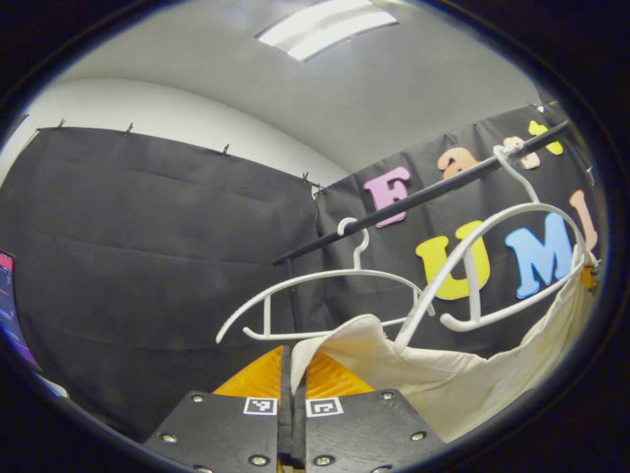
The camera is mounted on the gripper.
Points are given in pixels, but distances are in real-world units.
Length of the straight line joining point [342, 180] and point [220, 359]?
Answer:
About 55.3 inches
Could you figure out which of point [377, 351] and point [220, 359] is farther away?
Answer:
Point [220, 359]
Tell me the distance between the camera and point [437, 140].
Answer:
About 38.3 inches
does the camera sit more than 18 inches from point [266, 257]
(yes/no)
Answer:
Yes
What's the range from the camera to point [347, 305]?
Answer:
About 41.6 inches
